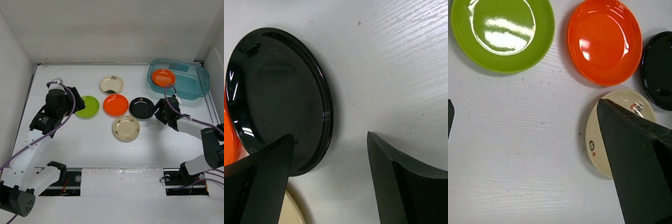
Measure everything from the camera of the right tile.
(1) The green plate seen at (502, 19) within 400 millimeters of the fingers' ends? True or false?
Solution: true
